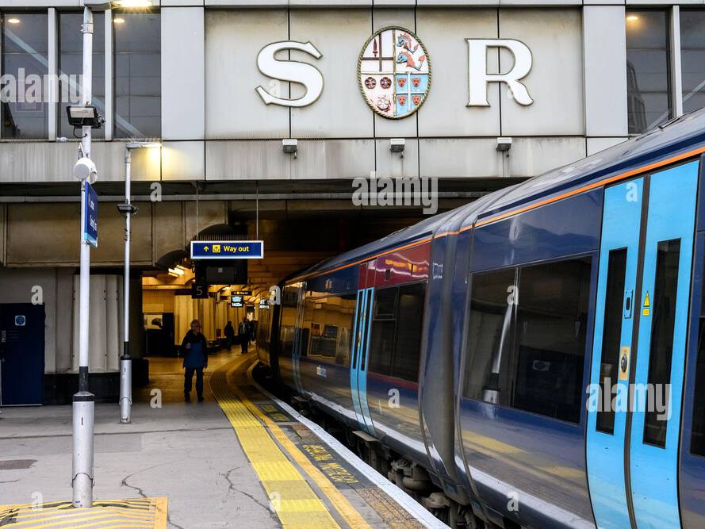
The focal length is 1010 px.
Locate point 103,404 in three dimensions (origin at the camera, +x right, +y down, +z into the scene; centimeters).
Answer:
(-576, 322, 2385)

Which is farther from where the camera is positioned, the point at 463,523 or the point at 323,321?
the point at 323,321

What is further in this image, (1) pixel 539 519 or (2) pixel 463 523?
(2) pixel 463 523

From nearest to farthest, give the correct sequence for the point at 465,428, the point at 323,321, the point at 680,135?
1. the point at 680,135
2. the point at 465,428
3. the point at 323,321

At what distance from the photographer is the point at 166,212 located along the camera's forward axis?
74.5 feet

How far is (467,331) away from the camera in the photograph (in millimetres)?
8982

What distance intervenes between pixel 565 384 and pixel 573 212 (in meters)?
1.14

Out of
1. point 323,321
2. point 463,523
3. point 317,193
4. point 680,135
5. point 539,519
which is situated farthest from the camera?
point 317,193

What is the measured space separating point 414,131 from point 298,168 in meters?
2.33

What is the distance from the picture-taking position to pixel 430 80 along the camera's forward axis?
63.5ft

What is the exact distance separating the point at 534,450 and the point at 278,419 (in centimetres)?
1243

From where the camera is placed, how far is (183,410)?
2182cm

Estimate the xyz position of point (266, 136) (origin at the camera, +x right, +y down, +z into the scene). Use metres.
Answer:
(-1.66, -2.47, 19.47)

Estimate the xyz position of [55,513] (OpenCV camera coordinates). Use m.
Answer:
(-2.62, 2.20, 9.17)

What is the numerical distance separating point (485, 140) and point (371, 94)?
93.1 inches

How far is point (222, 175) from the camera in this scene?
19246 mm

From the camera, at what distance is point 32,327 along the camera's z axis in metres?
24.0

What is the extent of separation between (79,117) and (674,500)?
27.0ft

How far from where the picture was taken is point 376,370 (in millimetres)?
12895

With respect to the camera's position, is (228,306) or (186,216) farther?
(228,306)

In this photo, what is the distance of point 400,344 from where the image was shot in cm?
1159

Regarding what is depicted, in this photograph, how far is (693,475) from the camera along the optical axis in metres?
4.81

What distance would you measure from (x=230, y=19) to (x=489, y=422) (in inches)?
531
